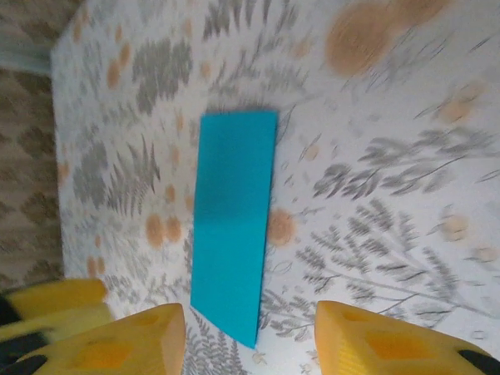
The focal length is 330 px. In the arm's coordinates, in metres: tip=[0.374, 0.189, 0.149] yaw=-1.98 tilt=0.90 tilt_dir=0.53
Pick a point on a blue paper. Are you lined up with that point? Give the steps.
Blue paper: pixel (237, 140)
Spot straight below the gripper: (413, 260)
Gap right in the picture: about -0.138 m
Gap up in the picture: about 0.089 m
Picture right, in the arm's axes = (cos(yaw), sin(yaw)) = (cos(-1.98), sin(-1.98)) = (-0.398, -0.917)
Picture up, in the arm's axes = (-sin(yaw), cos(yaw)) = (0.917, -0.398)
Move = gap right * picture right + gap up * picture up = -0.138 * (-0.398, -0.917) + 0.089 * (0.917, -0.398) = (0.137, 0.091) m
Target = tip + move = (0.374, 0.189) + (0.137, 0.091) = (0.511, 0.280) m
Distance to move = sqrt(0.137^2 + 0.091^2) = 0.164 m
Lined up (within 0.02 m)? 0.164 >= 0.02, so no
